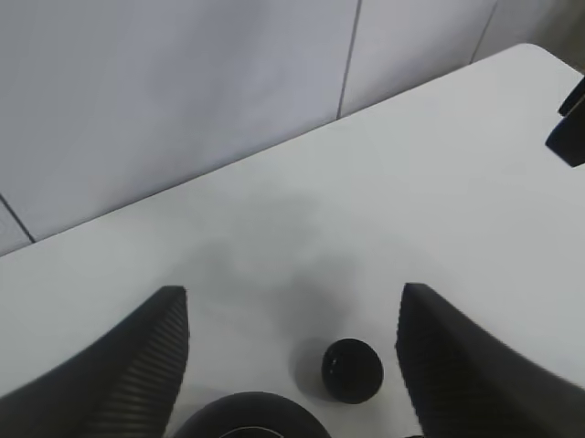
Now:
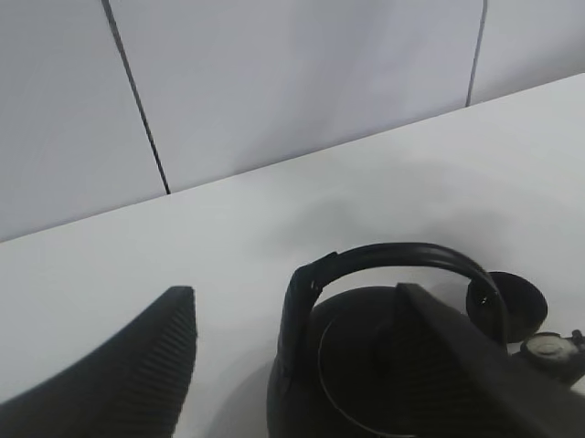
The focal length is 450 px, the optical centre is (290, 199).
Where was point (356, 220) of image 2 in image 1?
[231, 268]
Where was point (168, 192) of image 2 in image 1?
[32, 242]
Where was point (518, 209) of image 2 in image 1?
[370, 249]
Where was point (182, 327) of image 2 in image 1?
on the gripper
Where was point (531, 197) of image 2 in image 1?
[381, 235]
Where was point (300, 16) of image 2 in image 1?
[163, 69]
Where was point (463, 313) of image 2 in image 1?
[319, 368]
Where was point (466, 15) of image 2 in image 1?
[335, 41]
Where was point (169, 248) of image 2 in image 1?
[41, 315]
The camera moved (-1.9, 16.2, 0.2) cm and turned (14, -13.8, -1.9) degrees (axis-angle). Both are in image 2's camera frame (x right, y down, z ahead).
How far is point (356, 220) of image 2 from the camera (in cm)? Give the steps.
Match in image 1: (231, 268)
Lens distortion: small
Without the rotation = (231, 268) rotated by (-14, 13.8, 1.9) degrees = (336, 387)
Parallax in y = 387 - 220 = 167 px
Pixels from centre = 387 - 199 = 188 px
Depth = (focal length * move down - pixels from centre * move ahead) / parallax = (450 * 16.2 - 188 * 0.2) / 167 = (7290 - 37.6) / 167 = 7252.4 / 167 = 43.4 cm
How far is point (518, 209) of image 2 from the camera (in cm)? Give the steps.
Match in image 1: (370, 249)
Lens distortion: small
Without the rotation = (370, 249) rotated by (-14, 13.8, 1.9) degrees = (495, 380)
Parallax in y = 380 - 209 = 171 px
Pixels from centre = 380 - 199 = 181 px
Depth = (focal length * move down - pixels from centre * move ahead) / parallax = (450 * 16.2 - 181 * 0.2) / 171 = (7290 - 36.2) / 171 = 7253.8 / 171 = 42.4 cm
